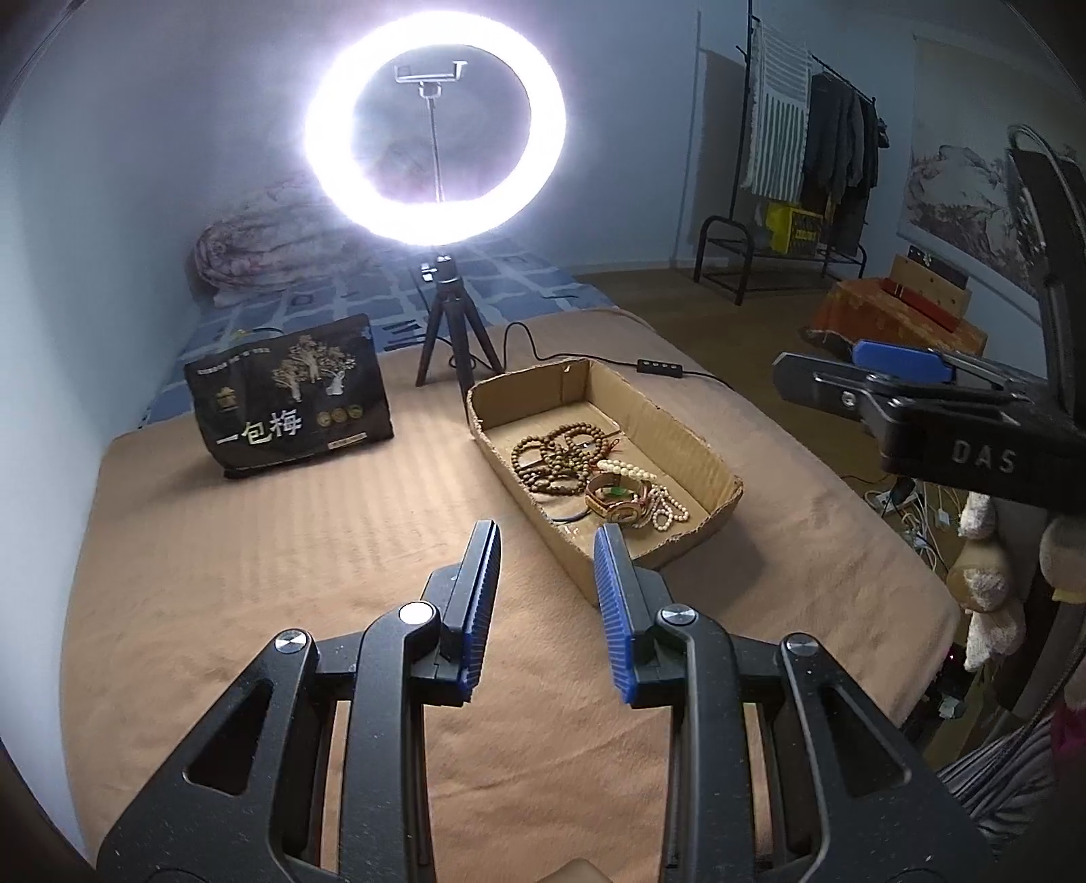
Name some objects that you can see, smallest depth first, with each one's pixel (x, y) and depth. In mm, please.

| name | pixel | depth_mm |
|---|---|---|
| ring light | [330, 122] | 281 |
| white pearl bracelet | [666, 511] | 386 |
| black snack bag | [262, 404] | 391 |
| black tripod | [452, 302] | 457 |
| cardboard box | [503, 409] | 485 |
| folded blanket | [288, 232] | 885 |
| yellow box | [795, 230] | 1775 |

